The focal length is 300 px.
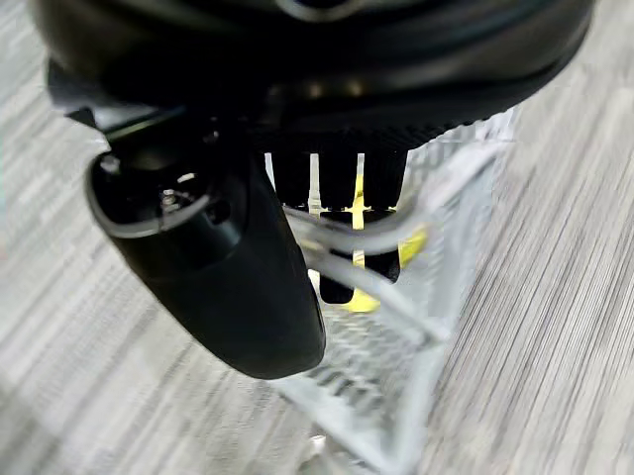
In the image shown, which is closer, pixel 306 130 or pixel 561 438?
pixel 306 130

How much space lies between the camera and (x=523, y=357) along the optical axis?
1.768ft

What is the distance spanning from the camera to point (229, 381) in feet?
1.960

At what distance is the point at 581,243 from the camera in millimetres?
600

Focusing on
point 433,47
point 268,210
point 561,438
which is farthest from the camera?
point 561,438

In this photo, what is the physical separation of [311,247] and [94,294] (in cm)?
81.7

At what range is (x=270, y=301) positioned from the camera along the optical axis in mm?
78

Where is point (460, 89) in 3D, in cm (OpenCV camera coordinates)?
(2.6, -2.8, 5.3)

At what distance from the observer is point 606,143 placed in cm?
67.7

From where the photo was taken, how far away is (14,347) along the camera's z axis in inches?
27.52

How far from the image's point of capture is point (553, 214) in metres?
0.631

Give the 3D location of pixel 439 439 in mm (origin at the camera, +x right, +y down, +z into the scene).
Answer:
(211, 329, 510)

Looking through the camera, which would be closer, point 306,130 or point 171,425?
point 306,130

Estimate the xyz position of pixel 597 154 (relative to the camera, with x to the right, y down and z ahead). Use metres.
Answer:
(0.639, -0.211, 0.669)

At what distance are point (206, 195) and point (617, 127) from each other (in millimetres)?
1004

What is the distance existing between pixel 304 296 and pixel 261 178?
0.123 feet

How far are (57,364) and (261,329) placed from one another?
2.776ft

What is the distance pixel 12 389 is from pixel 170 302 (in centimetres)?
92.7

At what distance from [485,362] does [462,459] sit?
0.543ft

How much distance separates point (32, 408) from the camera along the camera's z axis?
63.5 cm

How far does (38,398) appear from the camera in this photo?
0.642 metres

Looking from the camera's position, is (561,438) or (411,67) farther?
(561,438)

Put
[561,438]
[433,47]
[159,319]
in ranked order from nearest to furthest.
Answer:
[433,47] → [561,438] → [159,319]
